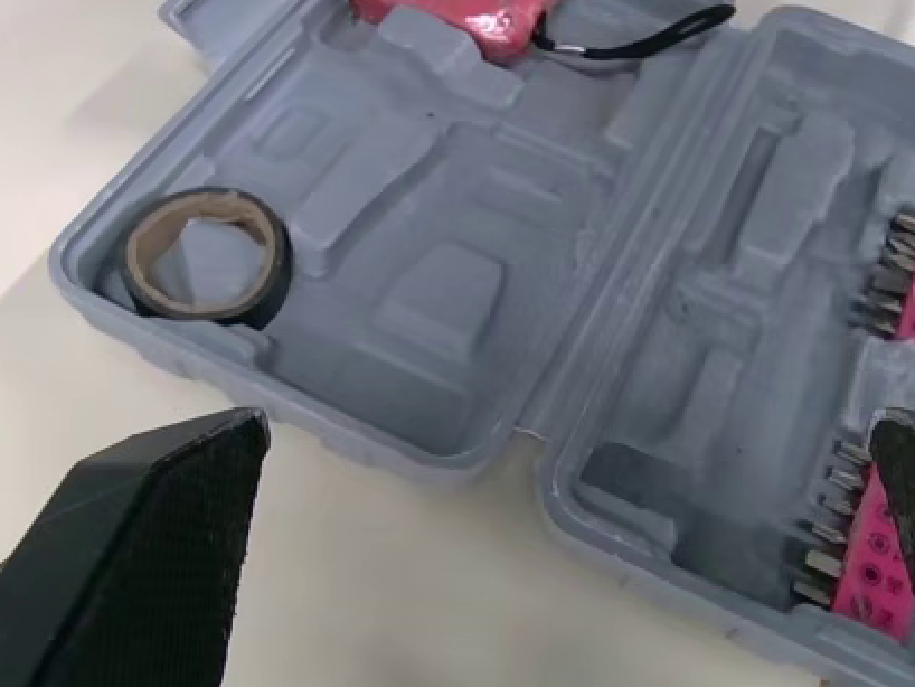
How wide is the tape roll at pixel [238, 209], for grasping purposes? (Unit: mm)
About 42 mm.
